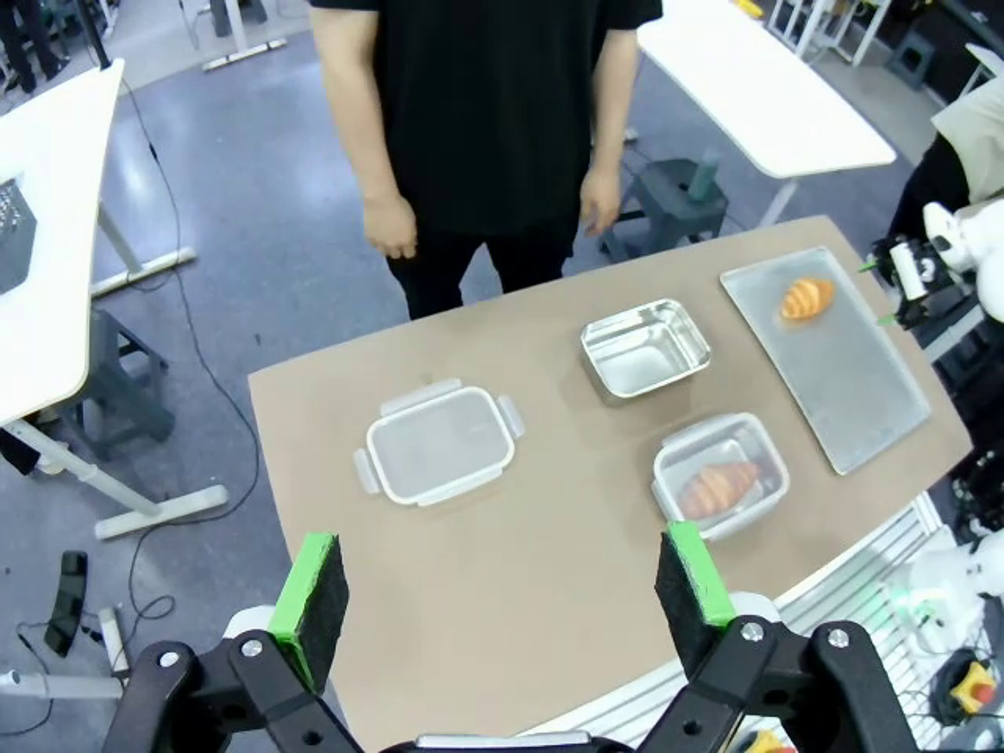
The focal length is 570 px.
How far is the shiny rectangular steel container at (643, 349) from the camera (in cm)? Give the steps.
Actual span: about 12.6 cm
Edge pixels: (632, 310), (660, 386)
Span in pixels = sqrt((660 - 632)^2 + (386 - 310)^2) = 81 px
Distance = focal length * actual span / span in pixels = 570 * 12.6 / 81 = 88.7 cm
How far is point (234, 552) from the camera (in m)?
1.518
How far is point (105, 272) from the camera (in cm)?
191.2
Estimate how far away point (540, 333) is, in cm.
87.6
